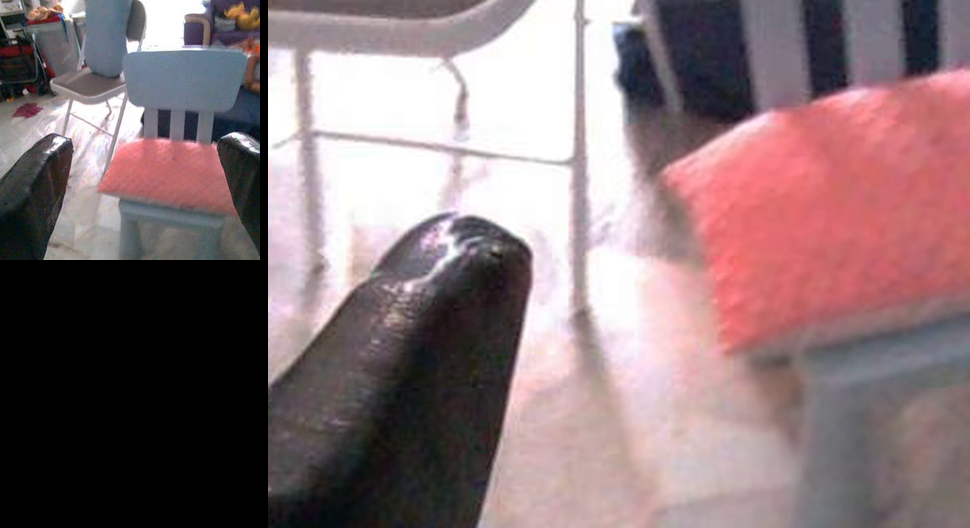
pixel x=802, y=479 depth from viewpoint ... 76.9 centimeters
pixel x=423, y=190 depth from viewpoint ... 131.8 centimeters
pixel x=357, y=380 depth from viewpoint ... 7.0 centimeters
